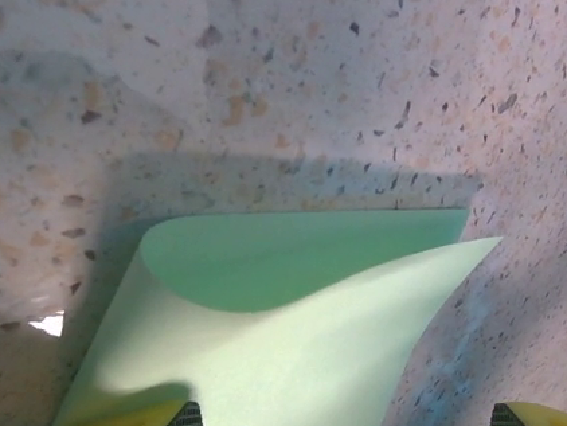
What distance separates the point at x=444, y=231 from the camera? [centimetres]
12.6 cm

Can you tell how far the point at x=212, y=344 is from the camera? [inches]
3.7 in

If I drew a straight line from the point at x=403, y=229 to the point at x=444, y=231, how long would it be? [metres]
0.018 m

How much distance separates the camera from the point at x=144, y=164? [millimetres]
70 mm

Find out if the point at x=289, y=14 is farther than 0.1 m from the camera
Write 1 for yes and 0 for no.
0

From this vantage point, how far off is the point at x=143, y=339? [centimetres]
8.2 cm

